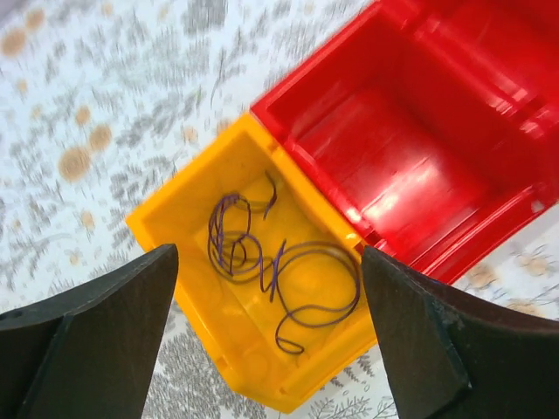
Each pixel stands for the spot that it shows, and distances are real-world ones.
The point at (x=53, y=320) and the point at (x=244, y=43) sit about 33.4 cm from each other.
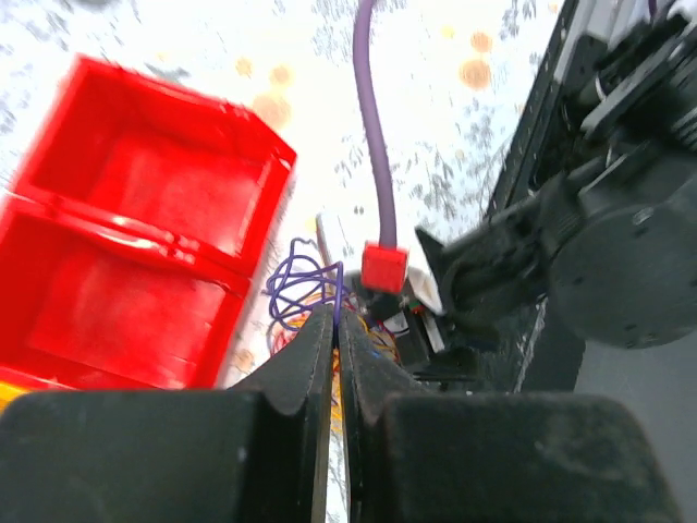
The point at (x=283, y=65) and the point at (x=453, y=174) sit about 20.3 cm from each other.
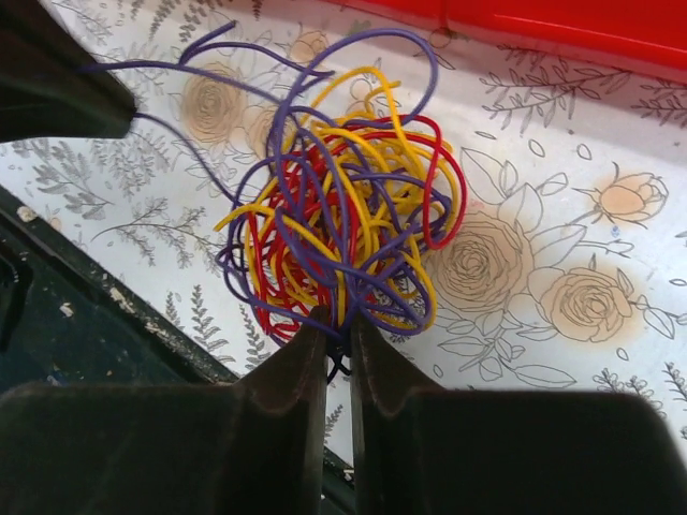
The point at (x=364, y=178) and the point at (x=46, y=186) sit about 23.0 cm from each other.
